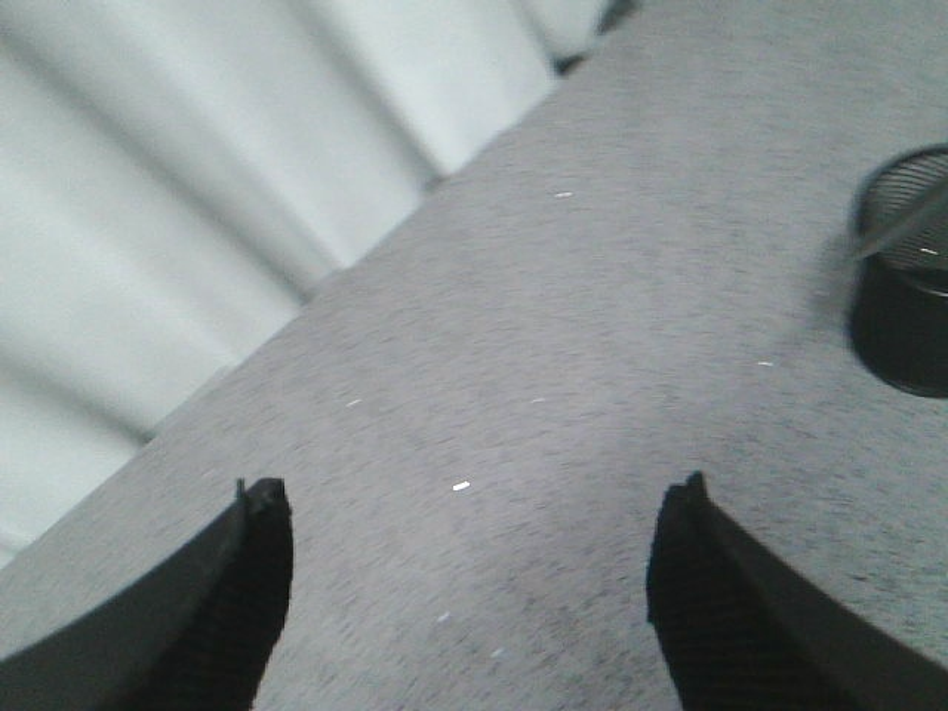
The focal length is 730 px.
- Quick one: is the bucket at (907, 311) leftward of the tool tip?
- no
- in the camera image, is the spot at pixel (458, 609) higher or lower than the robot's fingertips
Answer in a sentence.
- The spot at pixel (458, 609) is lower in the camera image.
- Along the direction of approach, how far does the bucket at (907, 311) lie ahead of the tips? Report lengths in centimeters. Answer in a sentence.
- The forward distance from the fingertips along the tool axis to the bucket at (907, 311) is 21.9 centimeters.
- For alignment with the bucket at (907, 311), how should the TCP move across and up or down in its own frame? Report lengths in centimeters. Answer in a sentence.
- The alignment correction needed for the bucket at (907, 311) in gripper coordinates is 20.2 centimeters to the right and 4.1 centimeters down.
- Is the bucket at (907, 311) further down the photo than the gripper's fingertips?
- No.
